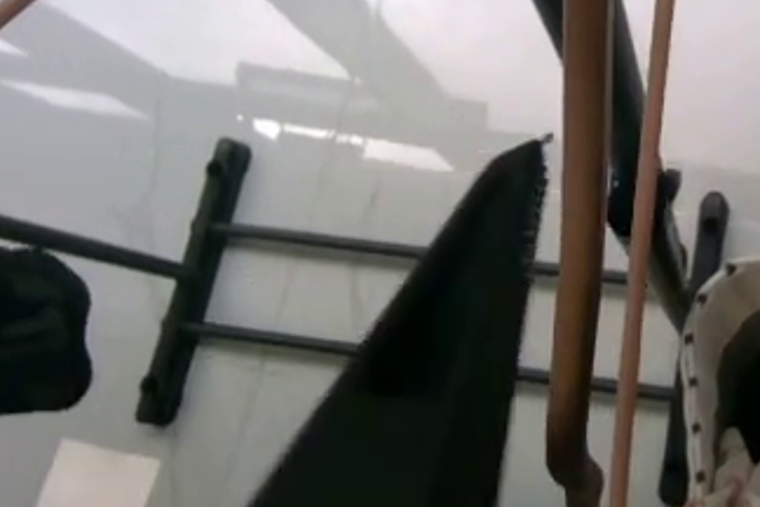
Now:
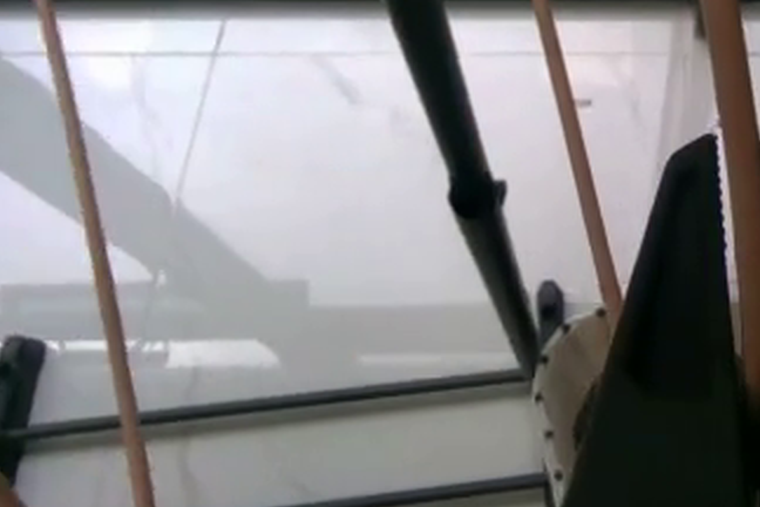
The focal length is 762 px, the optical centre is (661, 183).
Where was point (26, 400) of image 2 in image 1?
[232, 199]
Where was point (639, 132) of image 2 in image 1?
out of view
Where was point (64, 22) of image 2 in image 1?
out of view
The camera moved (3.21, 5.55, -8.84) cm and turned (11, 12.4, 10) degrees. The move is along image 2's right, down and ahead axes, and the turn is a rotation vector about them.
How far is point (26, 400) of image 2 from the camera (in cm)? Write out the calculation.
In image 1: (232, 199)
Lens distortion: too large to triangulate
Estimated depth ≈ 99.5 cm
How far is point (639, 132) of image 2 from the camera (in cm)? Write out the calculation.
In image 1: out of view, so can't triangulate
Estimated depth ≈ 124.8 cm
